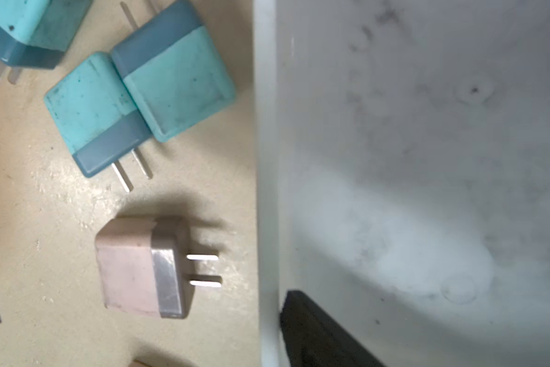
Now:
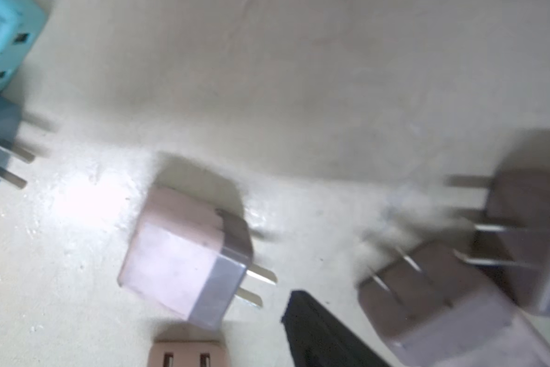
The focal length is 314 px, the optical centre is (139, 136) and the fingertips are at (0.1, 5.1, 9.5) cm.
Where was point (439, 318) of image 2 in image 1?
out of view
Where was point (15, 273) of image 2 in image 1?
[53, 248]
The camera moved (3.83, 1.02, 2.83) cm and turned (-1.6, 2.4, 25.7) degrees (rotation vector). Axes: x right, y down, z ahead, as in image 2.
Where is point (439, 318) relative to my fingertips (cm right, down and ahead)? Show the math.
In image 1: out of view, so can't triangulate
Depth ~ 11.1 cm
Right of the camera ~ 10.7 cm
Down from the camera ~ 6.0 cm
From the fingertips = (right, down, depth) - fingertips = (10.7, 6.0, 11.1) - (0.1, 5.1, 9.5) = (10.6, 0.9, 1.6) cm
Between the fingers? no
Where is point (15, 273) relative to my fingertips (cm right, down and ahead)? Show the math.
In image 1: (53, 248)
Lens distortion: small
Corrected for the turn = (53, 248) rotated by (1.6, -2.4, -25.7) degrees = (96, 268)
Disparity in x = 96 - 15 = 81 px
Pixels from centre = 96 - 139 = -43 px
Depth = (focal length * move right - pixels from centre * move ahead) / disparity = (314 * 3.83 - (-43) * 2.83) / 81 = (1202.62 - (-121.69)) / 81 = 1324.31 / 81 = 16.3 cm
Right of the camera ~ -6.4 cm
Down from the camera ~ 6.6 cm
From the fingertips = (right, down, depth) - fingertips = (-6.4, 6.6, 16.3) - (0.1, 5.1, 9.5) = (-6.5, 1.5, 6.8) cm
Between the fingers? no
